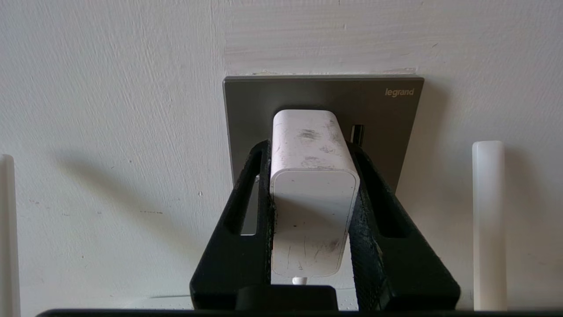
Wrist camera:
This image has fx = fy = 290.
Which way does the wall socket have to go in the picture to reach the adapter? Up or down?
Down

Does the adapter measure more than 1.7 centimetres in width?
Yes

